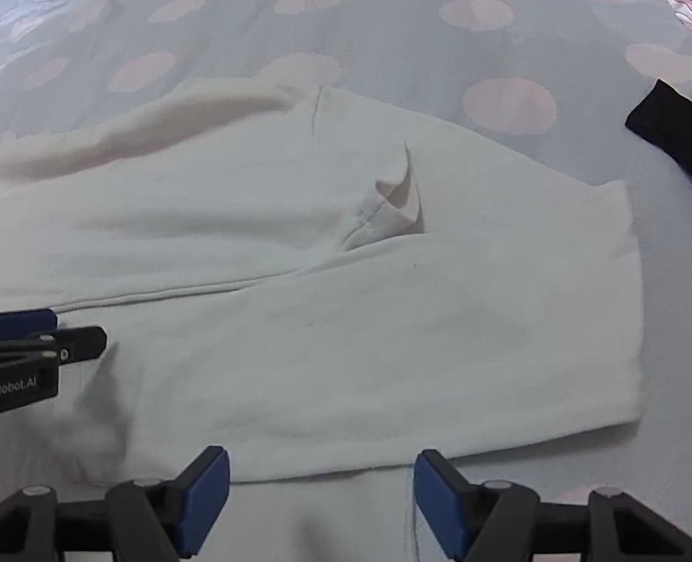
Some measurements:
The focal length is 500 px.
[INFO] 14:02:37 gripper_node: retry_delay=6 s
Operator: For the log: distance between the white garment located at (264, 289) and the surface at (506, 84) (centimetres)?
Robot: 25.2
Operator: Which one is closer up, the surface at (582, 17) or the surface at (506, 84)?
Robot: surface at (506, 84)
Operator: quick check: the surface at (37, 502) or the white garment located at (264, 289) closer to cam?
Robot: surface at (37, 502)
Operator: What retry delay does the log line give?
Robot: The log line gives a retry delay of 6 s.
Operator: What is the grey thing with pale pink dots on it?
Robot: A polka-dot cloth or sheet
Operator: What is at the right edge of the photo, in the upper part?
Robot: It is the corner of a black object, only partly in view.
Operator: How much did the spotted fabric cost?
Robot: Can't tell from the photo
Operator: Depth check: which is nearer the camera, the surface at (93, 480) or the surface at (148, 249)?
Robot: surface at (93, 480)
